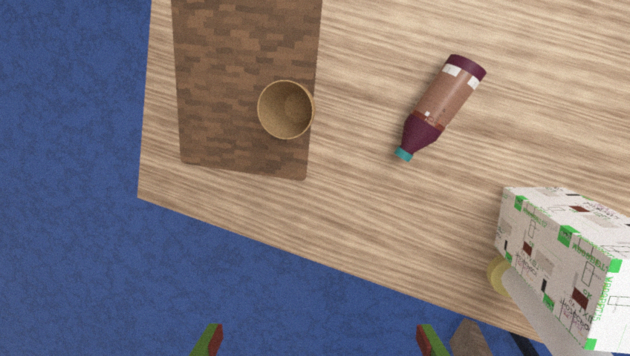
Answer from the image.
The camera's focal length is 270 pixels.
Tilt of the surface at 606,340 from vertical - 90°
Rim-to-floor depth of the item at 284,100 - 9.2 cm
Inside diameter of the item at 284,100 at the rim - 8.2 cm
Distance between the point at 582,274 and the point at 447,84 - 28.3 cm
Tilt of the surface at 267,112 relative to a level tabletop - 83°
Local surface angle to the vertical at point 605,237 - 0°
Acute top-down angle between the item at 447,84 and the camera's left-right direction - 60°
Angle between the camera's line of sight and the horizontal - 70°
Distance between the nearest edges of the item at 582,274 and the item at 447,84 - 15.6 cm
